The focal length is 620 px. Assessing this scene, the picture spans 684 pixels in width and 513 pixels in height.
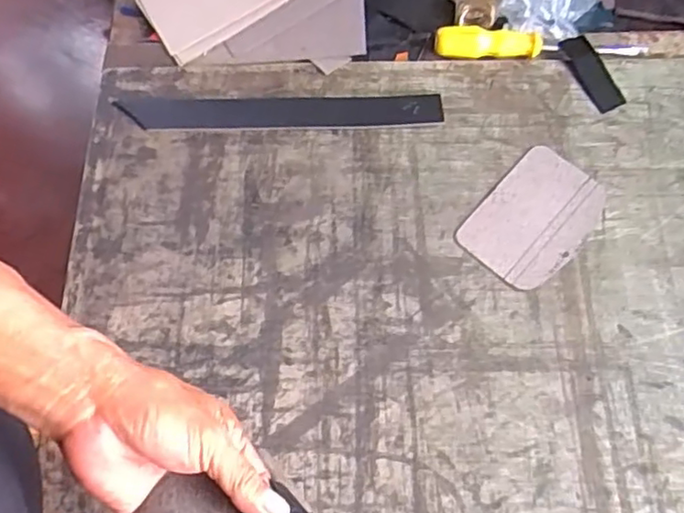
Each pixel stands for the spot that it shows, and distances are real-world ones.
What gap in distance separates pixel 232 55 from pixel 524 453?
0.449 metres

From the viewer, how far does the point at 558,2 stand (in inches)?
23.93

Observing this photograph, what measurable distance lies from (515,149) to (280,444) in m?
0.329

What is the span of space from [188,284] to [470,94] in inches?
12.35

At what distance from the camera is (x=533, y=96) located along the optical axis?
0.584 metres

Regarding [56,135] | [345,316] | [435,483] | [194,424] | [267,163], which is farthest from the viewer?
[56,135]

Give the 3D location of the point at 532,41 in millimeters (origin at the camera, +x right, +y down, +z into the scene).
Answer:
(184, -207, 599)

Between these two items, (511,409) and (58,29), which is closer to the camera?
(511,409)

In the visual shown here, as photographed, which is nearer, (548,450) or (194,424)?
(194,424)

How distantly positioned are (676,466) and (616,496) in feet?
0.171

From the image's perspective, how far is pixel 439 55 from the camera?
60.7cm

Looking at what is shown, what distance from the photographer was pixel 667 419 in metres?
0.473

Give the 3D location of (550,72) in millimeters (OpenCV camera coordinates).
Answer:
(201, -178, 597)

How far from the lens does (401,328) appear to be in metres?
0.498

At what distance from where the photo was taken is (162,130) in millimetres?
566

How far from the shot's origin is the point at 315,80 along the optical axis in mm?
591

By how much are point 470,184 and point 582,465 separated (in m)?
0.243

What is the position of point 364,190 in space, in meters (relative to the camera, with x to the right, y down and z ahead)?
(0.020, -0.058, 0.545)

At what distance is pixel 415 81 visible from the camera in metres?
0.592

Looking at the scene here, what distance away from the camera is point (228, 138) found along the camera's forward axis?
56.5 cm

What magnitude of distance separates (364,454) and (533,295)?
0.613 ft

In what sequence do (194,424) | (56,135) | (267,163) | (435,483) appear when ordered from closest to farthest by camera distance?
(194,424)
(435,483)
(267,163)
(56,135)

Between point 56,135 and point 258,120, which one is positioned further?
point 56,135
